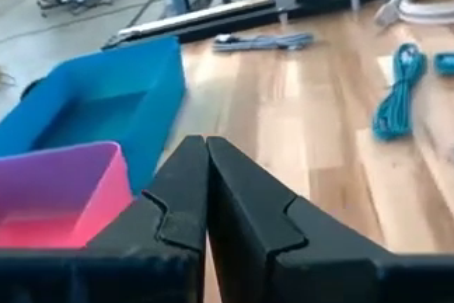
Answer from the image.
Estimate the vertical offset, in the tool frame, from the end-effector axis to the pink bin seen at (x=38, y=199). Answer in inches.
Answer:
For the arm to point straight at the pink bin seen at (x=38, y=199), its up/down shift in the gripper's frame is 7.5 in down.
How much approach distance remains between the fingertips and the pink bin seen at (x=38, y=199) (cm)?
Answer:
Around 26.9 cm to go.
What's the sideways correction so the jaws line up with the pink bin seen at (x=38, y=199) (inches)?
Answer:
Roughly 5.2 in left for the pink bin seen at (x=38, y=199).
